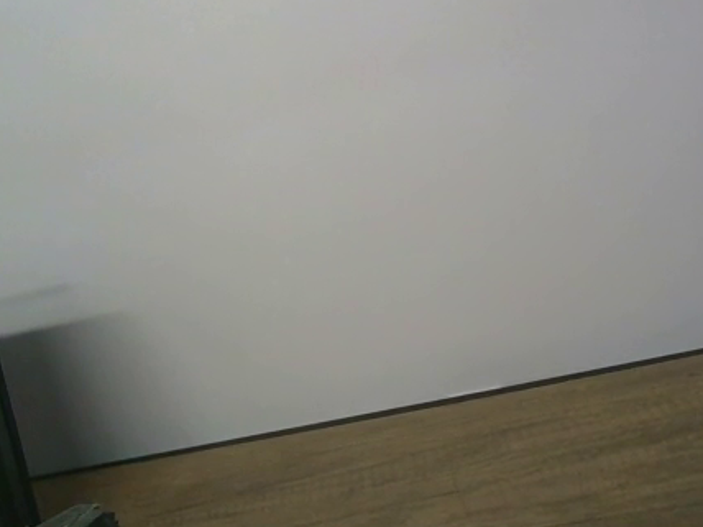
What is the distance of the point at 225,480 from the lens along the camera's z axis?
55.3 centimetres

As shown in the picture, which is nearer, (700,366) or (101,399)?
(700,366)

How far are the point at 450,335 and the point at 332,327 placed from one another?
0.108m

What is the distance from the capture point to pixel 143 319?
2.006 feet

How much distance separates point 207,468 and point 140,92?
12.84 inches

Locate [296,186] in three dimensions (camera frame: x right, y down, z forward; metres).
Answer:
(-0.045, -0.064, 0.549)

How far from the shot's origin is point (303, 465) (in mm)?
539

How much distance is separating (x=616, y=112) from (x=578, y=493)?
11.52 inches

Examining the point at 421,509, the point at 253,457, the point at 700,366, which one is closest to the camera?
the point at 421,509

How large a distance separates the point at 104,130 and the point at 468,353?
36.6cm

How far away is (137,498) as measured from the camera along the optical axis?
1.858 feet

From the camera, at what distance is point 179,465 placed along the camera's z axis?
0.596 m

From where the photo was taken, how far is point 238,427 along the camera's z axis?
0.636 m

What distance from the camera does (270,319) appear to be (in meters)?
0.593

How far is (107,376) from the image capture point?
2.094 ft

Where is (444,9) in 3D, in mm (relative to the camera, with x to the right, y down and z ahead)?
(70, -190, 489)

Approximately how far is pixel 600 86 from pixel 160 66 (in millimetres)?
345

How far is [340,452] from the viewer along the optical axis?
1.773 ft

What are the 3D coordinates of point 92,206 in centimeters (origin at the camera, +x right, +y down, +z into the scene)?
(-22.2, -4.9, 57.9)

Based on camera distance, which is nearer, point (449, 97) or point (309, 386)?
point (449, 97)

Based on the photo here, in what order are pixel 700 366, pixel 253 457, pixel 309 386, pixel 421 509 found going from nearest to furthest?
pixel 421 509 < pixel 700 366 < pixel 253 457 < pixel 309 386

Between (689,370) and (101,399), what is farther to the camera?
(101,399)

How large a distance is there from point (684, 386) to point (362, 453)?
0.875 feet
